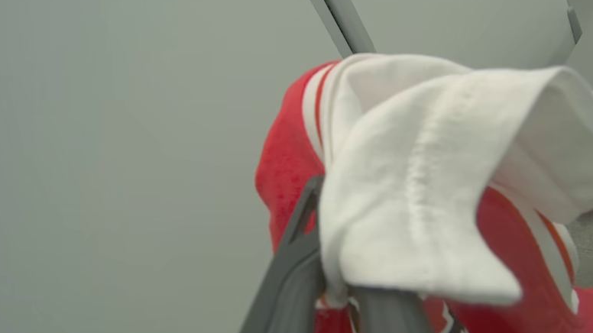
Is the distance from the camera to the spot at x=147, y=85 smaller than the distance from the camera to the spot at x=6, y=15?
No

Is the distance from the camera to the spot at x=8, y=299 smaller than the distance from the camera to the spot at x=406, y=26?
Yes

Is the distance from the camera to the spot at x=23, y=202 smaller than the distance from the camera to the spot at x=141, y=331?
Yes

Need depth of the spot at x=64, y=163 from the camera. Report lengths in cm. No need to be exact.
45

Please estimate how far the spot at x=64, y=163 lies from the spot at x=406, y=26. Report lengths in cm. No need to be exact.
67

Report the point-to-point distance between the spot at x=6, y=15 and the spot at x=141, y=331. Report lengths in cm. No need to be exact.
41

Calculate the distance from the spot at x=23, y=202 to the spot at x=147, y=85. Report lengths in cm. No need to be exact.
19

